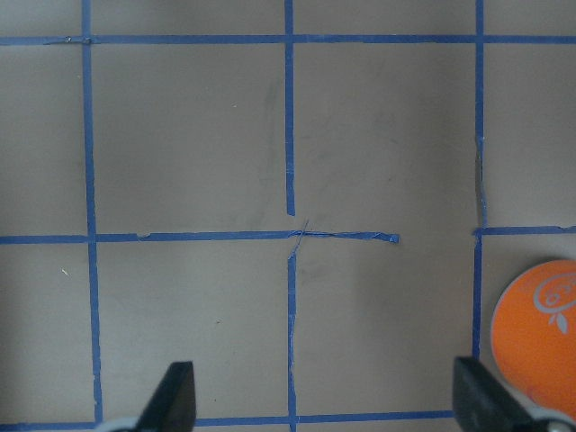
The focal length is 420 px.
[request] What's the camera's distance to the spot at pixel column 82, row 229 in mm?
[reply] 509 millimeters
[request] Depth to the spot at pixel column 271, row 65, please. Measure in mm.
[reply] 506 millimeters
[request] What's the depth of the spot at pixel column 403, row 326 in this frame in mm?
[reply] 531 millimeters
[request] What depth would a depth sensor at the camera report for the spot at pixel column 43, row 382 in mm?
[reply] 518 millimeters
[request] Determine the distance from the spot at pixel column 271, row 65 to the spot at pixel column 82, row 229. Measure in mm.
[reply] 304 millimeters
[request] Tell me how far into the scene the spot at pixel column 379, row 378 sits, measured from the camera. Measure in mm.
[reply] 534 millimeters
